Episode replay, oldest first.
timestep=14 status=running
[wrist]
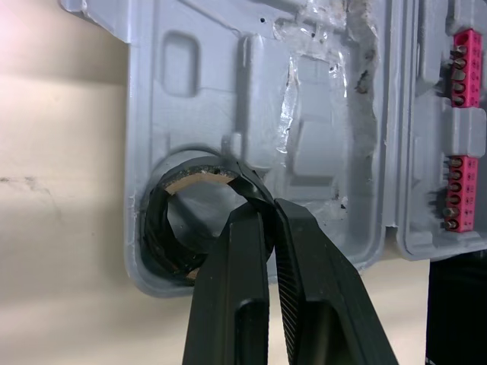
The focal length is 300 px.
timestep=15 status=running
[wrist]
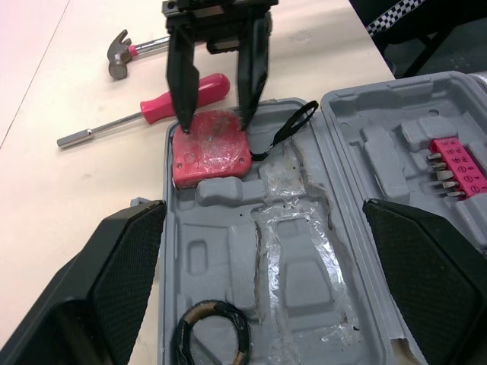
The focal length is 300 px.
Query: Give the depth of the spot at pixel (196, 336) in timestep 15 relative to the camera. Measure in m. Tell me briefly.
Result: 0.172 metres from the camera.
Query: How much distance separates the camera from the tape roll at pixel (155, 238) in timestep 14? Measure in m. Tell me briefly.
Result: The depth is 0.095 metres.
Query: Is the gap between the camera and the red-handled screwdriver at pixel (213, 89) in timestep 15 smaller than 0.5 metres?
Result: yep
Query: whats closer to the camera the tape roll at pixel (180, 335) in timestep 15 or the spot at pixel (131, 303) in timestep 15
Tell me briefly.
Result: The spot at pixel (131, 303) in timestep 15, by the look of it.
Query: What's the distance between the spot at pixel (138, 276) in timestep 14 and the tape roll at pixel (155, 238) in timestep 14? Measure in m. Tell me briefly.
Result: About 0.015 metres apart.
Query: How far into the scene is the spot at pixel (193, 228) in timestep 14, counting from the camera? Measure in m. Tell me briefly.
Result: That's 0.108 metres.
